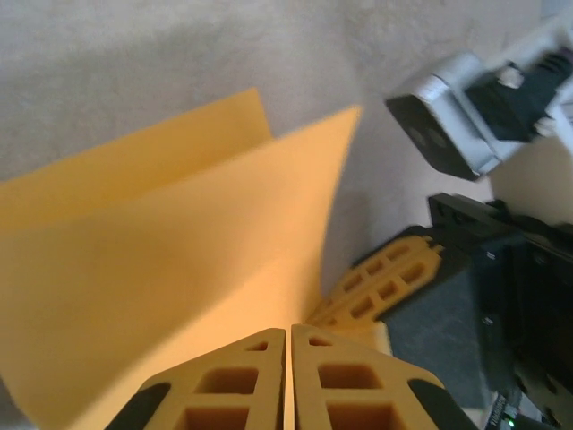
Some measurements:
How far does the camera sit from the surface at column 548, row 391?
117 millimetres

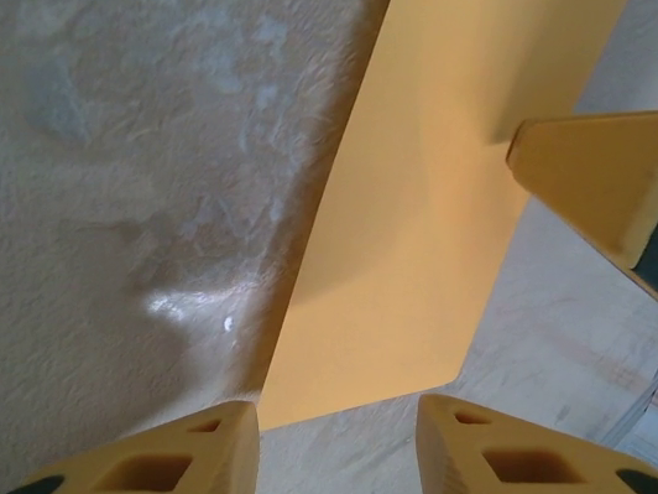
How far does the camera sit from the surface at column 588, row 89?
164 millimetres

